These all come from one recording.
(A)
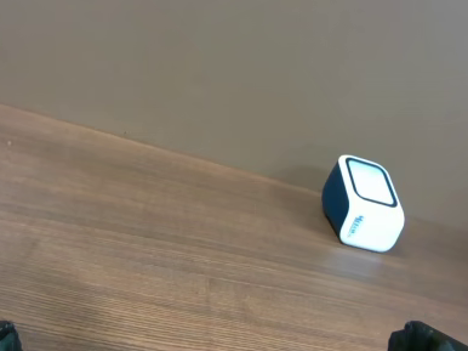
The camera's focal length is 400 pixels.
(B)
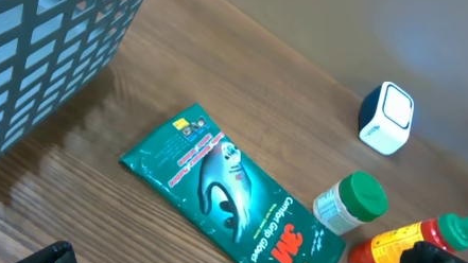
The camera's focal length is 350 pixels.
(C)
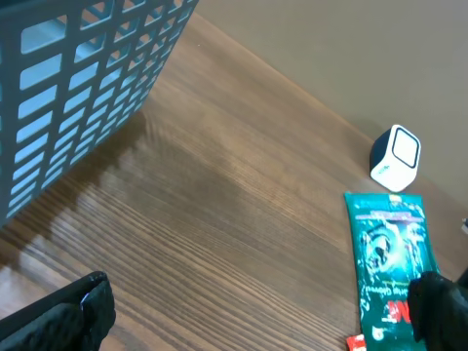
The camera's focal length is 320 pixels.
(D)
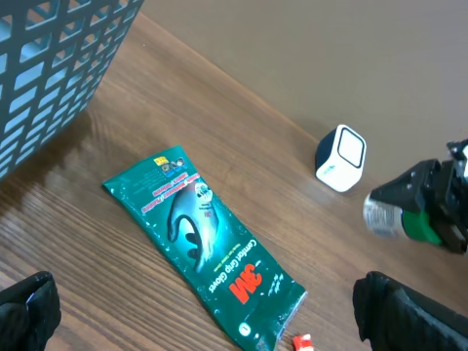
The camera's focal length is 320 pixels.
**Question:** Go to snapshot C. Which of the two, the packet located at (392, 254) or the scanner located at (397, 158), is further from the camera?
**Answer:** Between the packet located at (392, 254) and the scanner located at (397, 158), the more distant from the lens is the scanner.

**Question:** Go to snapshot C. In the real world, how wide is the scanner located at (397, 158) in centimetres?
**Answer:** The real width of the scanner located at (397, 158) is roughly 11.5 cm.

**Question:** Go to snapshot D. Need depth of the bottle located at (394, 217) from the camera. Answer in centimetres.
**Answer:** The photo places the bottle located at (394, 217) at a depth of 39.2 cm.

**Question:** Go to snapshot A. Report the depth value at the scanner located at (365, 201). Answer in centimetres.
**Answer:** Measured from the camera, the scanner located at (365, 201) is 53.0 cm away.

